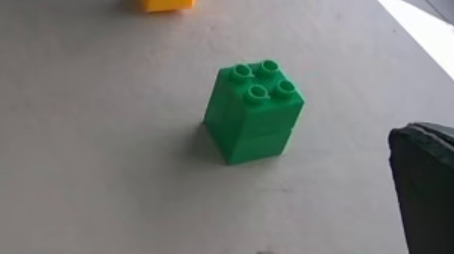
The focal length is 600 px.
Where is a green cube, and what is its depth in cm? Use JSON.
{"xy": [253, 112], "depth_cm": 25.8}
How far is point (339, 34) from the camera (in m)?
0.364
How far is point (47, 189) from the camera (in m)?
0.256
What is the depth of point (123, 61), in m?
0.320
